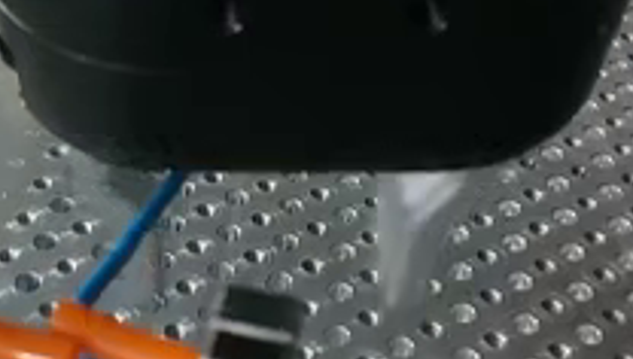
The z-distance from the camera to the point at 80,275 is 0.29 meters.
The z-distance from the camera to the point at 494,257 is 0.34 meters.
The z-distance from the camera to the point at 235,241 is 0.32 meters.
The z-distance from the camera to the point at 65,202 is 0.32 meters.
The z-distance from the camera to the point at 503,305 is 0.32 meters.
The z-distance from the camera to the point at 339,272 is 0.32 meters.
